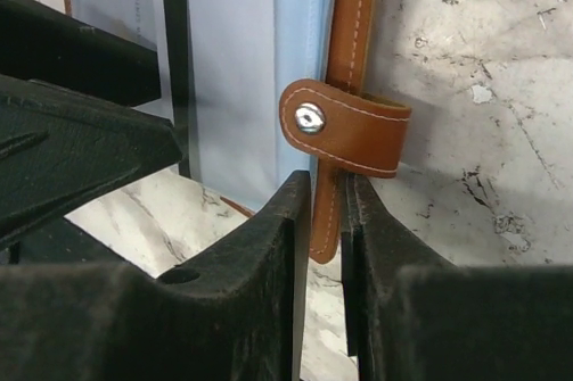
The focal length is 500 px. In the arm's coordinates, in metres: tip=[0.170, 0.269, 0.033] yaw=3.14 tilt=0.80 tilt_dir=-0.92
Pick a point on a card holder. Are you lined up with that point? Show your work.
Card holder: pixel (358, 143)
Where the gripper would land if lowered straight down: (364, 160)
Gap right in the image ≈ 0.012 m
Gap up in the image ≈ 0.015 m
Image right, in the arm's axes = (cos(yaw), sin(yaw)) = (cos(3.14), sin(3.14)) = (-1.000, 0.002)
Image up, in the arm's axes = (-sin(yaw), cos(yaw)) = (-0.002, -1.000)
Move = gap right × image right + gap up × image up = 0.012 × (-1.000, 0.002) + 0.015 × (-0.002, -1.000) = (-0.012, -0.015) m
Target = tip + move = (0.170, 0.269) + (-0.012, -0.015) = (0.158, 0.254) m
Length of the move = √((-0.012)² + (-0.015)²) = 0.019 m
Lined up (within 0.02 m)? 0.019 < 0.02, so yes
